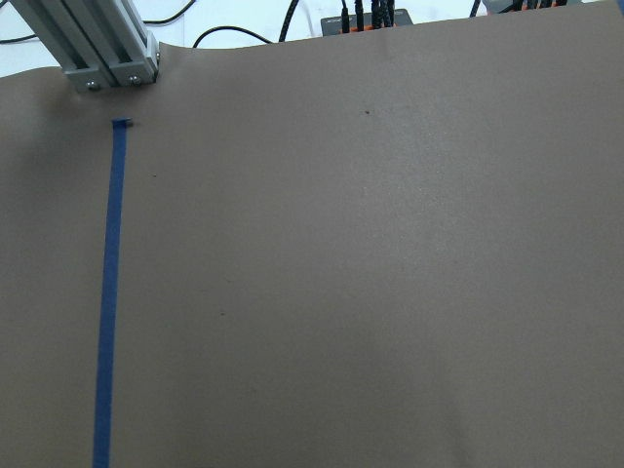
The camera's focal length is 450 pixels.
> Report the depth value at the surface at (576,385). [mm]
258mm
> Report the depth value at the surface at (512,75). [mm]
341mm
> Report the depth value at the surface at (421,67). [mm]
348mm
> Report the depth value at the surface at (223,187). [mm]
319mm
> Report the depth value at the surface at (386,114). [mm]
334mm
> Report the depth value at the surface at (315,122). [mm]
336mm
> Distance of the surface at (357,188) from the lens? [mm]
313mm
